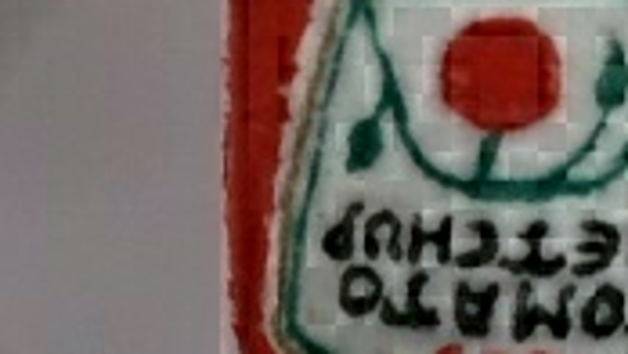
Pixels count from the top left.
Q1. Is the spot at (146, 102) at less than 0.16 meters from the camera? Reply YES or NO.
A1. NO

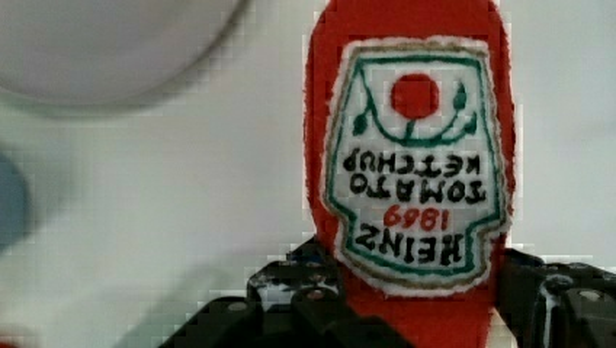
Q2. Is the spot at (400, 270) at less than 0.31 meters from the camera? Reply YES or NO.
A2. YES

